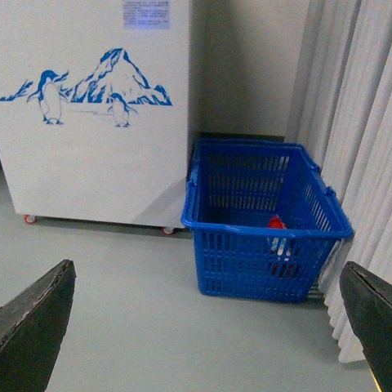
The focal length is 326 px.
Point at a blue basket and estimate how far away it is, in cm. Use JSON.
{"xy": [243, 261], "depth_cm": 73.5}
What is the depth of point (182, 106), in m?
0.755
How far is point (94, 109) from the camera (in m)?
0.780
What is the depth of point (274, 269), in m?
0.740
